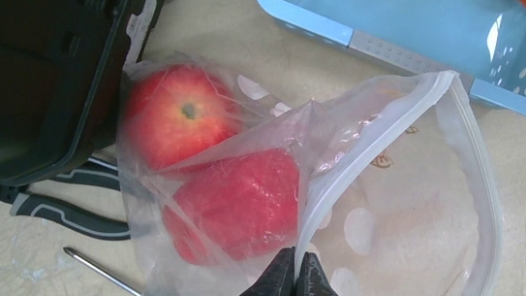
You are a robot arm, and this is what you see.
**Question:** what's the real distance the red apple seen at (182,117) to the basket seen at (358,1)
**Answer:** 6.6 inches

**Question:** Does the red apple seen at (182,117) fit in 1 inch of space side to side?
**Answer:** nope

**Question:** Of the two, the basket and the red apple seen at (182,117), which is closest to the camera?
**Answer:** the red apple

